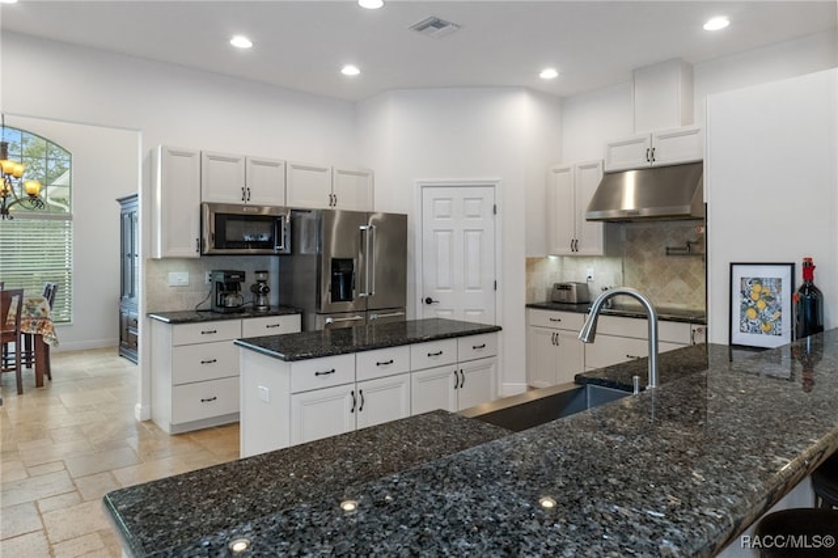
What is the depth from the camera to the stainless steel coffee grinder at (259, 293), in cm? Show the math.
Edge pixels: (260, 270), (260, 310)
Actual size across the line of sight ≈ 36.7 cm
Apparent size = 310 - 270 = 40 px
Focal length ≈ 540 px
Depth = focal length * actual size / apparent size = 540 * 36.7 / 40 = 495.4 cm
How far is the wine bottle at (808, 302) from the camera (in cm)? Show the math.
Edge pixels: (806, 256), (810, 336)
Actual size across the line of sight ≈ 37.8 cm
Apparent size = sqrt((810 - 806)^2 + (336 - 256)^2) = 80 px
Depth = focal length * actual size / apparent size = 540 * 37.8 / 80 = 255.2 cm
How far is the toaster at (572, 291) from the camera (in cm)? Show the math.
Edge pixels: (550, 293), (590, 294)
Actual size across the line of sight ≈ 39.5 cm
Apparent size = sqrt((590 - 550)^2 + (294 - 293)^2) = 40 px
Depth = focal length * actual size / apparent size = 540 * 39.5 / 40 = 533.2 cm
